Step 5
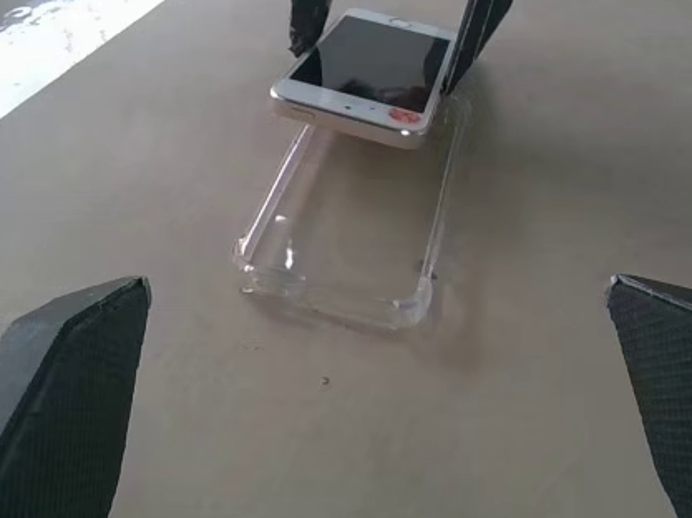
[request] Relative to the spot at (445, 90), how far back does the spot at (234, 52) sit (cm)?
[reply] 4.1 centimetres
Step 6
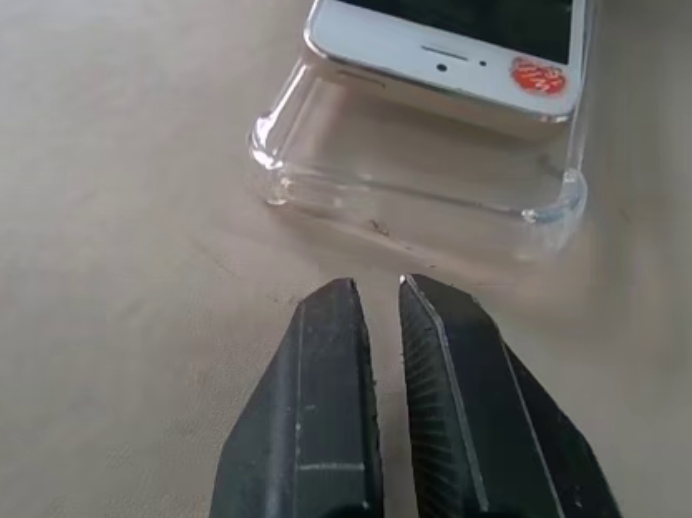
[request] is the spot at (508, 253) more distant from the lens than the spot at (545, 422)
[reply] yes
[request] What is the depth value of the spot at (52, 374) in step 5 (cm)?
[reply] 6.6 centimetres
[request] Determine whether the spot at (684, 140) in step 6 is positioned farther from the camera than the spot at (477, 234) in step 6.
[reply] yes
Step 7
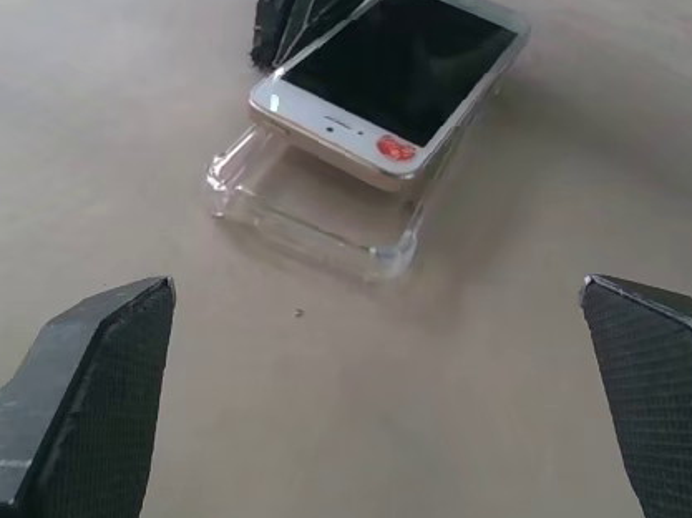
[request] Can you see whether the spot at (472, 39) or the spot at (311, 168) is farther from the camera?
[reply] the spot at (472, 39)
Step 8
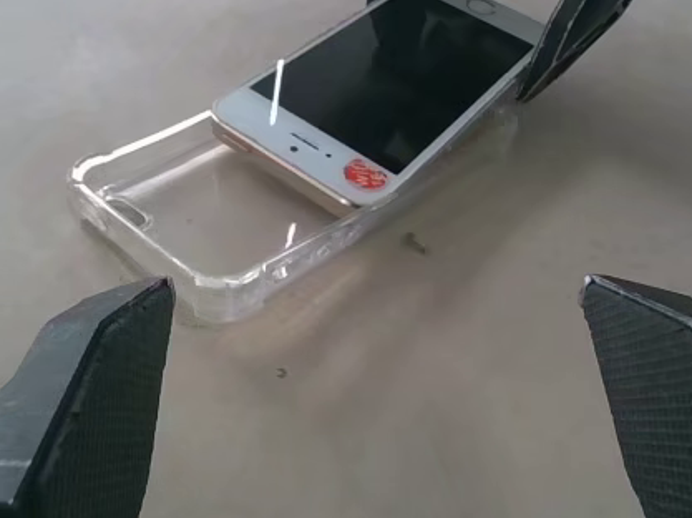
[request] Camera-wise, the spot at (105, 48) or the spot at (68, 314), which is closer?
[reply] the spot at (68, 314)
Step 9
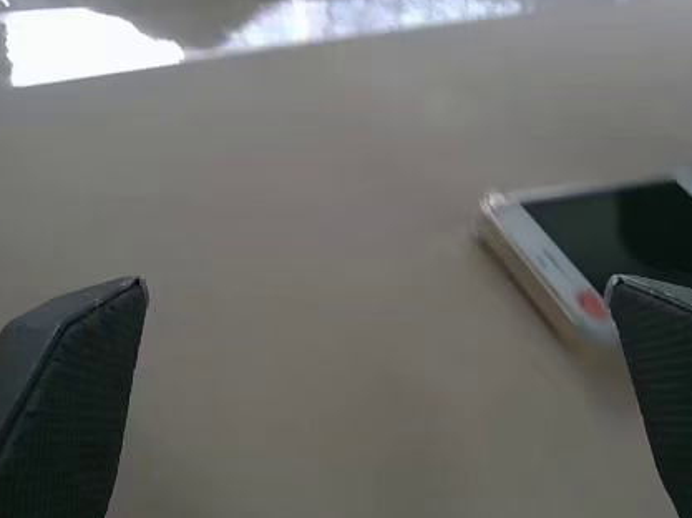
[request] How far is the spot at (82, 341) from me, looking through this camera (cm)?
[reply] 7.5 centimetres
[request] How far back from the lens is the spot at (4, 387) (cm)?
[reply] 6.3 centimetres
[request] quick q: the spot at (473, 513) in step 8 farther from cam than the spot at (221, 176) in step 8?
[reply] no
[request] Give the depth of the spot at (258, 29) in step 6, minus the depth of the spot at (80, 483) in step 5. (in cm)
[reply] 7.8 centimetres
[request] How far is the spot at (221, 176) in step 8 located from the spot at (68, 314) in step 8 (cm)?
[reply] 9.7 centimetres
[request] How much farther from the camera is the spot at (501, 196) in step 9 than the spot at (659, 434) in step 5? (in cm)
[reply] 13.1 centimetres
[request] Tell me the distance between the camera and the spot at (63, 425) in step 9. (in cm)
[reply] 6.8 centimetres
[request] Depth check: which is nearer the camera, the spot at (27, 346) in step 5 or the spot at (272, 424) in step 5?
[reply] the spot at (27, 346) in step 5
